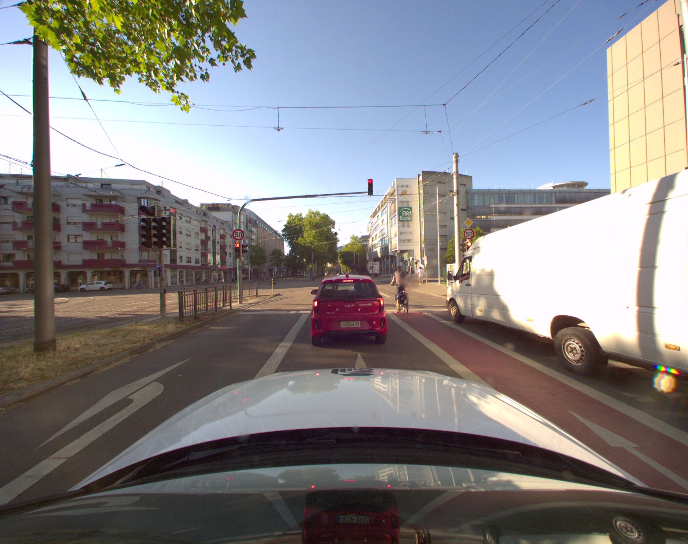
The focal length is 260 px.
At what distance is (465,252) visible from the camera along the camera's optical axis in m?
7.30

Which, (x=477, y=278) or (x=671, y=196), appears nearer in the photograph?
(x=671, y=196)

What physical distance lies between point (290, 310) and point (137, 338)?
5509 millimetres

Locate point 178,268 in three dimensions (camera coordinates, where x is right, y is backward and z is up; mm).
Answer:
(-32622, -49264, 268)

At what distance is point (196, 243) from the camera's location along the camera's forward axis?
56456 millimetres

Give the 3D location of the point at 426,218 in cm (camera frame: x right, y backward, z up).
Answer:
(1865, -6180, 1239)

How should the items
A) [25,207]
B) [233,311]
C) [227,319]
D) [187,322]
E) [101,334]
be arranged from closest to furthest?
1. [101,334]
2. [187,322]
3. [227,319]
4. [233,311]
5. [25,207]

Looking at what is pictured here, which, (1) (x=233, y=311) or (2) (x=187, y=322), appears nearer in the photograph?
(2) (x=187, y=322)

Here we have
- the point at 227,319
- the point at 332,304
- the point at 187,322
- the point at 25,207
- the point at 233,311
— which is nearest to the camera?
the point at 332,304

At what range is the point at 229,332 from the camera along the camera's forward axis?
6845 mm

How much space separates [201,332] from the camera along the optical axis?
6.82 meters

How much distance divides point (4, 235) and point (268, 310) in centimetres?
5484

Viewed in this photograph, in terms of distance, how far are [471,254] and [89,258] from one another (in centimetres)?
5452

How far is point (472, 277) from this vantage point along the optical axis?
22.2 feet

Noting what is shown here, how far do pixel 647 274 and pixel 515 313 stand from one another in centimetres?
232

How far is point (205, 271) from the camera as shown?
60.2 m

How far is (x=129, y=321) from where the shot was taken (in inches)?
353

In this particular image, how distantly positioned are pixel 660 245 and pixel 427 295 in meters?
14.1

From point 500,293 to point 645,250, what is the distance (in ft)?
8.95

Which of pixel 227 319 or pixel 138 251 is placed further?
pixel 138 251

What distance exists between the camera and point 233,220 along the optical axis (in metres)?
79.2

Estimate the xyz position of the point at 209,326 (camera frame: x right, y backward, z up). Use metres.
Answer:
(-4.11, -7.60, -1.63)

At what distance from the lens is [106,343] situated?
517cm
